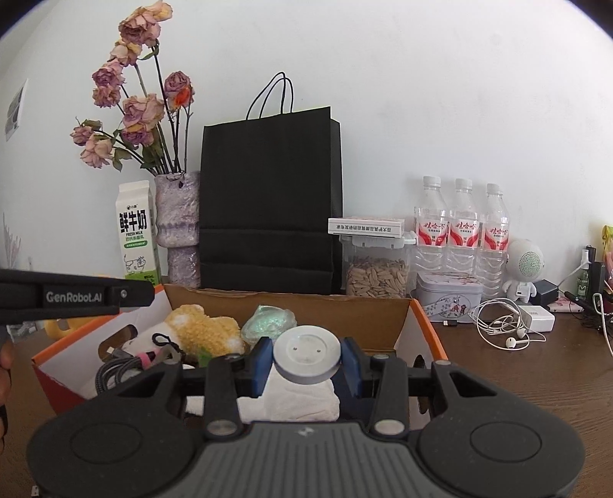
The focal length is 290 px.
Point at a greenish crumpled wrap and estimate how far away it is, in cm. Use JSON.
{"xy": [268, 320], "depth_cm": 29.6}
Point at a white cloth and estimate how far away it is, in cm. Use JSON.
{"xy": [299, 398], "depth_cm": 19.2}
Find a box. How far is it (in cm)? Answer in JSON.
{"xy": [425, 326], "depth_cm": 24.2}
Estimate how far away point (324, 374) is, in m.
0.12
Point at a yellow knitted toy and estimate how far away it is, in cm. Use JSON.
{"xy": [203, 331], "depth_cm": 27.8}
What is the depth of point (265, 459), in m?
0.05
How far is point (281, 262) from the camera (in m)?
0.48
